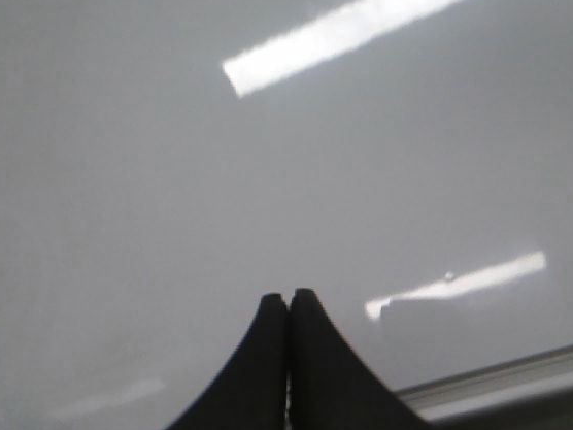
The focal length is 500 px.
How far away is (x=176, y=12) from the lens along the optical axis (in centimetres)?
34.6

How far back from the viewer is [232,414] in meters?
0.070

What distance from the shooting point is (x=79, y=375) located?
0.310 m

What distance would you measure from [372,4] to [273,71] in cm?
7.3

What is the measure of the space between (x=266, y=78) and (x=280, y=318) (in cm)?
24.0

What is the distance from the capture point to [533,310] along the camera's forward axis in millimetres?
249

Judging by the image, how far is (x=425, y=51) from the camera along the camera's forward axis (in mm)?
290

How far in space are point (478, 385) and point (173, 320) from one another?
6.62 inches

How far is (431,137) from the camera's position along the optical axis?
0.911ft

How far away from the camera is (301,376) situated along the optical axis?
0.278 ft

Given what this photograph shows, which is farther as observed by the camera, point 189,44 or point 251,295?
point 189,44

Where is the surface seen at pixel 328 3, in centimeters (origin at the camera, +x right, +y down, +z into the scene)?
(2.6, -13.4, 31.5)

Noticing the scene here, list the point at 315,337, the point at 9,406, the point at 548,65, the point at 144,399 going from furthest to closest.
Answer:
the point at 9,406 > the point at 144,399 > the point at 548,65 > the point at 315,337

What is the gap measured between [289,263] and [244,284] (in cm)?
2.9

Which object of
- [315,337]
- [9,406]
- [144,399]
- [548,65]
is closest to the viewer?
[315,337]

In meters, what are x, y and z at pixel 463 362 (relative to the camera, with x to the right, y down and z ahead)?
(0.087, 0.072, 0.252)

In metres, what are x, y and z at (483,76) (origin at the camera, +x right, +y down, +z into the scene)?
(0.109, -0.076, 0.276)

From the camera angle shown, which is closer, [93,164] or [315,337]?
[315,337]

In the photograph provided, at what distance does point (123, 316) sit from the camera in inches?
12.20

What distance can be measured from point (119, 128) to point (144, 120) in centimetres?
1.9

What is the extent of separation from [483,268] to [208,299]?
5.98 inches

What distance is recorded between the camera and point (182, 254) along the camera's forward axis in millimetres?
307
